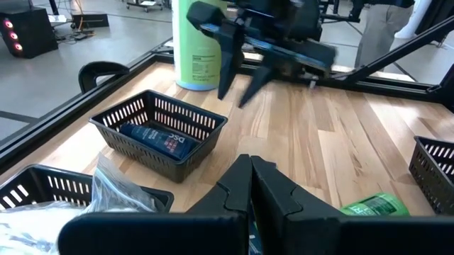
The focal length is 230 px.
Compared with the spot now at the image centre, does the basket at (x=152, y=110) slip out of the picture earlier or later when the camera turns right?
Earlier.
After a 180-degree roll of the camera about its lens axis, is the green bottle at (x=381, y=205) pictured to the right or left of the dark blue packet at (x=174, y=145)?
Left.
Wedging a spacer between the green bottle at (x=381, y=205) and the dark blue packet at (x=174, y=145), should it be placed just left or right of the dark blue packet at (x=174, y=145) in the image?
Right.
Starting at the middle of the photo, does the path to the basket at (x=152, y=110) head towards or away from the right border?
Away from.
